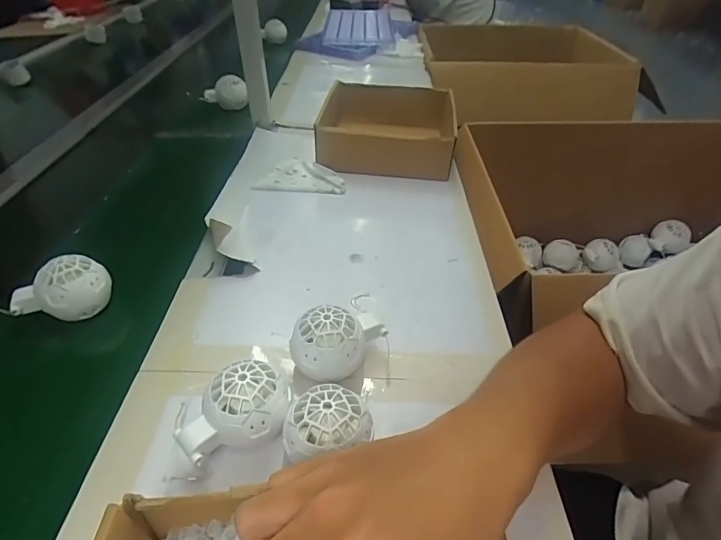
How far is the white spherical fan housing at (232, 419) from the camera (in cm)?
31.8
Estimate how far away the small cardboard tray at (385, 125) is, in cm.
69.6
